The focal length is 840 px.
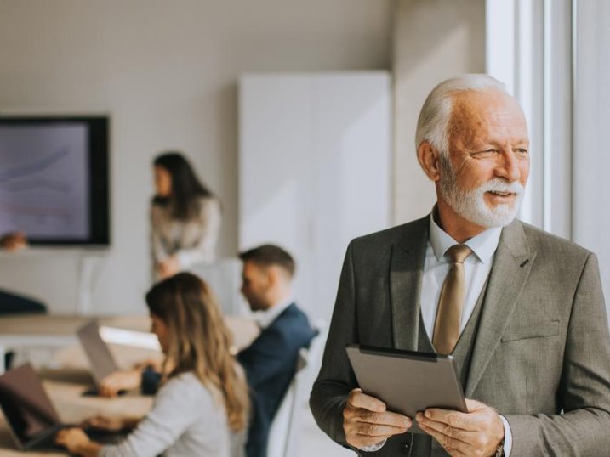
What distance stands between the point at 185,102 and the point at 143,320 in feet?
9.00

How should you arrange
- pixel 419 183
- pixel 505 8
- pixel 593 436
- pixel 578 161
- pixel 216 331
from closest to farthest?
pixel 593 436
pixel 578 161
pixel 216 331
pixel 505 8
pixel 419 183

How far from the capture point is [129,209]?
23.1ft

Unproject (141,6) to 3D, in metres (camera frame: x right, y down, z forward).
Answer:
(-1.35, -1.84, 6.95)

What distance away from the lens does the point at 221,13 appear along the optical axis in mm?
6920

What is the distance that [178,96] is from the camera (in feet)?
22.8

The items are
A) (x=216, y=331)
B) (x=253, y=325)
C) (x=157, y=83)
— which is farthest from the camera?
(x=157, y=83)

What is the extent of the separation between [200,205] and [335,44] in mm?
2414

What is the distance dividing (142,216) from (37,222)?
89 centimetres

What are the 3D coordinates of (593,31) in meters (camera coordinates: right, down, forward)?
(0.65, -0.44, 1.89)

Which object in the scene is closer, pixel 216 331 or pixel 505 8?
pixel 216 331

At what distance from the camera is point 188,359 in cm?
247

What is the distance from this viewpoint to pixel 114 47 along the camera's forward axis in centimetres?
699

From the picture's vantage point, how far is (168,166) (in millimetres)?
4996

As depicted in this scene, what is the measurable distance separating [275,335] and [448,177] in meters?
1.68

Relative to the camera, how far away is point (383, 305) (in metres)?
1.50

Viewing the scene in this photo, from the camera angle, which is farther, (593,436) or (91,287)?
(91,287)

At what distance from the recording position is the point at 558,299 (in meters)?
1.40

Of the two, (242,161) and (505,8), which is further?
(242,161)

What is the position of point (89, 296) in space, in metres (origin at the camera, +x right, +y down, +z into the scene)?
(-1.81, 0.58, 7.04)

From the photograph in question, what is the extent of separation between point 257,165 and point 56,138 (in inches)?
71.5

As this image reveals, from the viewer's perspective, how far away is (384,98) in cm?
620

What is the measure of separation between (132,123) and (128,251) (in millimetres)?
1073
